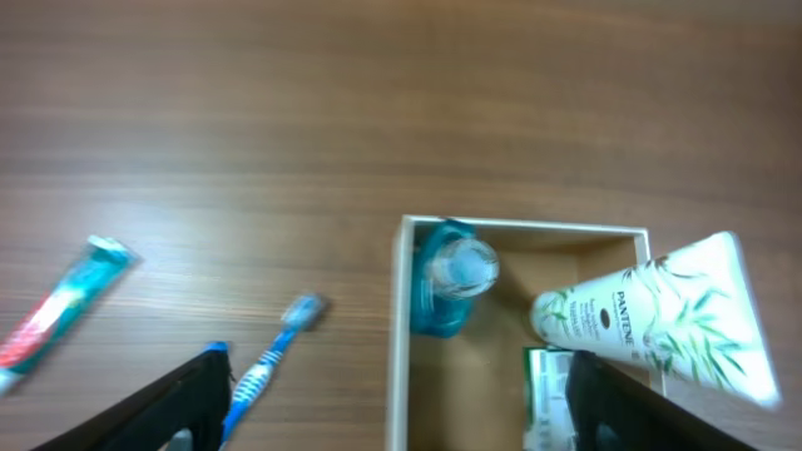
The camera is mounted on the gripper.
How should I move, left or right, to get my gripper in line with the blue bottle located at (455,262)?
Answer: Right.
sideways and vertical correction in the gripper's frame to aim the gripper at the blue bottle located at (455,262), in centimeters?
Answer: Right: 2.9 cm, then down: 3.8 cm.
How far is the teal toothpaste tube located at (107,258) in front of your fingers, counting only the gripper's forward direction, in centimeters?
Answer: 24.0 cm.
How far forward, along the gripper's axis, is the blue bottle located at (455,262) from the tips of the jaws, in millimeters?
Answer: 112 mm.
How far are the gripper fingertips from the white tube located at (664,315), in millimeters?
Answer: 188 mm.
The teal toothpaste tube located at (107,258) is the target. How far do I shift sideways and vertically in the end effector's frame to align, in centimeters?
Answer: Left: 26.3 cm, then down: 11.2 cm.
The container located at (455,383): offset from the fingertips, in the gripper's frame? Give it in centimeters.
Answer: Right: 4.9 cm, then down: 21.4 cm, then forward: 19.4 cm.
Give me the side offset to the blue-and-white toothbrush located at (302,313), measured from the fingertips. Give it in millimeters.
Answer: Left: 86 mm.
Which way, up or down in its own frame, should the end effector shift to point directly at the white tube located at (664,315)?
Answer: Down.
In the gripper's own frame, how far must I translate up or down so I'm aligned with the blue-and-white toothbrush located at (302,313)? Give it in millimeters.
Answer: Down: 153 mm.
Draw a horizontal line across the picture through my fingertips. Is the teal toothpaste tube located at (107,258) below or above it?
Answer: Above.
